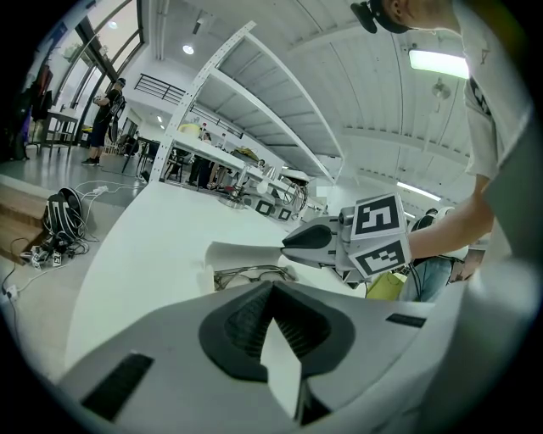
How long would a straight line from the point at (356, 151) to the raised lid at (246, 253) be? 4040 mm
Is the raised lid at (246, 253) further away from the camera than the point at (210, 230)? No
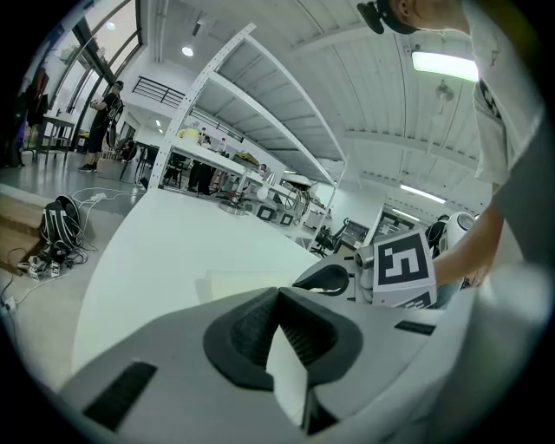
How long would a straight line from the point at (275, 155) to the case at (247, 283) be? 1653 mm
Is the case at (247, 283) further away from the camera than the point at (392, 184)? No
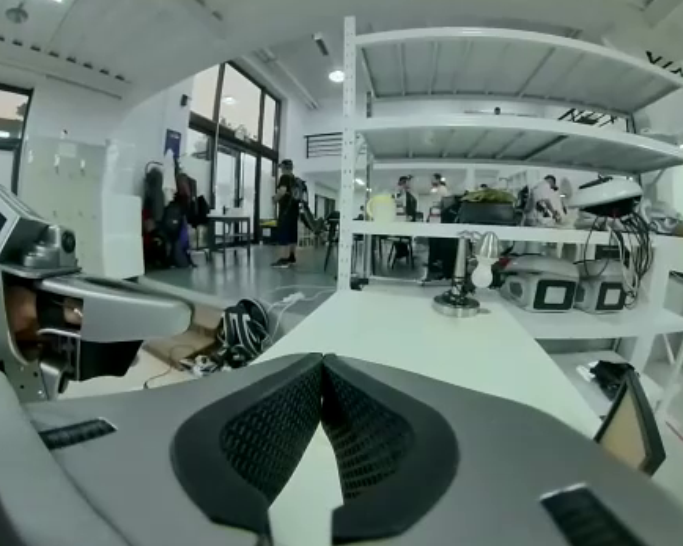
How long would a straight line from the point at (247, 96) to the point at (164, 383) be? 5921 mm
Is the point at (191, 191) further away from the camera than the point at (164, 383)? Yes
